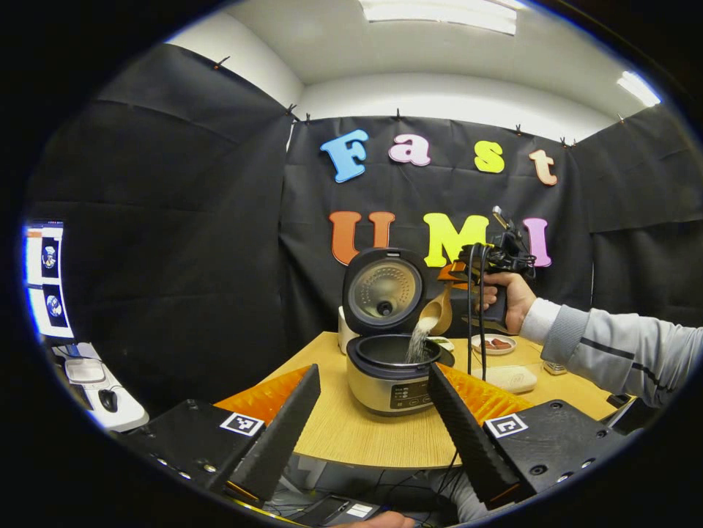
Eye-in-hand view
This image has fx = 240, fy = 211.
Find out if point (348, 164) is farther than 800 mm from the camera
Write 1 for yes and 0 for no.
1
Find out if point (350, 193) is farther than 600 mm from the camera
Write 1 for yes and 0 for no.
1
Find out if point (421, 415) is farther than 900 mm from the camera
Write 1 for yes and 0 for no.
0
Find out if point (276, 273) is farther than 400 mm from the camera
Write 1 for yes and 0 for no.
1
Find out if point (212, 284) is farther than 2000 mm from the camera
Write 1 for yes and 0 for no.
0
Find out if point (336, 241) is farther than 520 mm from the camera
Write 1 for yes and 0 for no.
1
